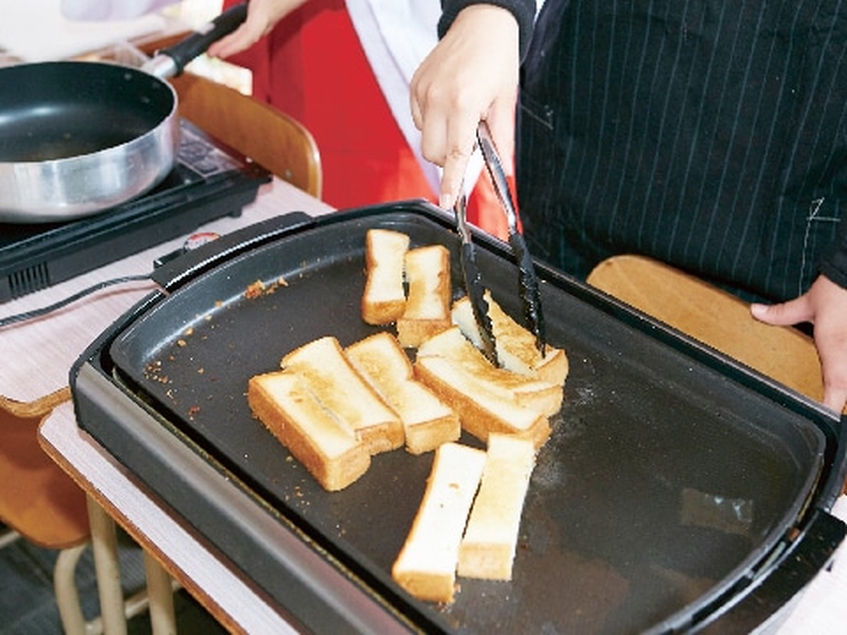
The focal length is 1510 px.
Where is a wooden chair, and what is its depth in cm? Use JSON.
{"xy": [712, 320], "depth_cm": 140.6}
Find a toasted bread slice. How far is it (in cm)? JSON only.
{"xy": [440, 524], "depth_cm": 106.0}
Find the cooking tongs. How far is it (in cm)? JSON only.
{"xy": [516, 247], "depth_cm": 121.3}
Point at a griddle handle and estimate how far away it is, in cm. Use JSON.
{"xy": [228, 249], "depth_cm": 127.0}
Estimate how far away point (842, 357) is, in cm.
129.9
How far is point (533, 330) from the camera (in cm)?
121.3
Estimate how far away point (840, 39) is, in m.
1.294
